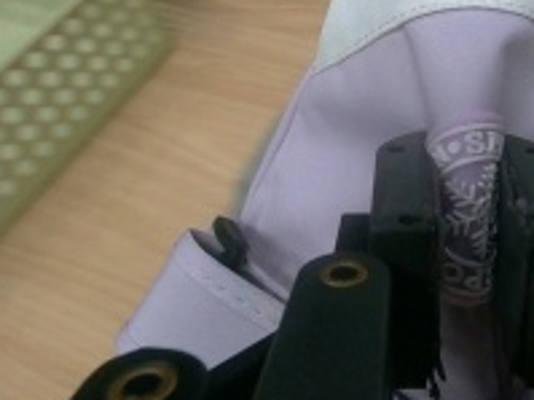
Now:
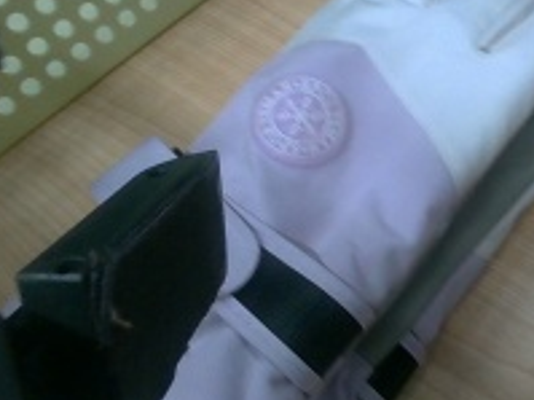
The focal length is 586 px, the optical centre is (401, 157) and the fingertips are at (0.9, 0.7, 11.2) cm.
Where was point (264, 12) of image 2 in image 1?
[154, 137]
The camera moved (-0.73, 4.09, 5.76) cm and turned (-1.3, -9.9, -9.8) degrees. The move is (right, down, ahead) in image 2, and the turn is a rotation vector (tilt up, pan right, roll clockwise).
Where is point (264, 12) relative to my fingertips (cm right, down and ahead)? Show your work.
Match in image 1: (154, 137)
Lens distortion: small
Corrected for the turn = (154, 137) rotated by (1.3, 9.9, 9.8) degrees = (273, 94)
Parallax in y = 94 − 12 = 82 px
Pixels from centre = 94 − 157 = -63 px
Depth = (focal length × move down − pixels from centre × move ahead) ÷ parallax = (586 × 4.09 − (-63) × 5.76) ÷ 82 = (2396.74 − (-362.88)) ÷ 82 = 2759.62 ÷ 82 = 33.7 cm
Right of the camera = (x − centre x) × depth ÷ focal length = (264 − 401) × 33.7 ÷ 586 = -7.9 cm
Down from the camera = (y − centre y) × depth ÷ focal length = (12 − 157) × 33.7 ÷ 586 = -8.3 cm
From the fingertips = (right, down, depth) − fingertips = (-7.9, -8.3, 33.7) − (0.9, 0.7, 11.2) = (-8.8, -9.0, 22.5) cm
Between the fingers? no
